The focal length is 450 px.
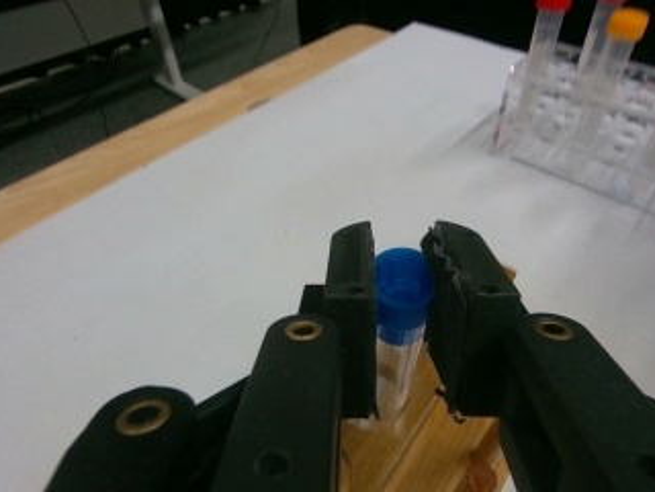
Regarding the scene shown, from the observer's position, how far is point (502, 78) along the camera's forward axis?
46.3 cm

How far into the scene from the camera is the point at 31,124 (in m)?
1.634

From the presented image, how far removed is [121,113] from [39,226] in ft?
4.922

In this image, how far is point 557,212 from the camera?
0.315m

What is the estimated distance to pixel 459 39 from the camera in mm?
537

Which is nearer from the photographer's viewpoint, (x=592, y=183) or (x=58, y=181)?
(x=592, y=183)

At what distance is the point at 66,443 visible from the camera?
0.723 feet

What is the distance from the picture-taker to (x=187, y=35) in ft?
7.115

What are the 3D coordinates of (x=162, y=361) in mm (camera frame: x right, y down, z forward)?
(-89, 63, 249)

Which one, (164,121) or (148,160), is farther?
(164,121)

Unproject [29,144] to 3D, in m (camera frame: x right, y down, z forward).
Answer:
(-0.988, -0.338, 1.550)

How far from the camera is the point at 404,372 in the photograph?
10.6cm

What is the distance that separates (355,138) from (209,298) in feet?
0.646

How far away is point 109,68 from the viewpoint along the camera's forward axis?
191.8 centimetres

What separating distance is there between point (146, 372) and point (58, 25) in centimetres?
163.5

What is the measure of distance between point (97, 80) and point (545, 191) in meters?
1.967

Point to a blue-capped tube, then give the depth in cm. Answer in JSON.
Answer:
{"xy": [402, 294], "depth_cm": 8.8}

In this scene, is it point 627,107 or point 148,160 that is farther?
point 148,160
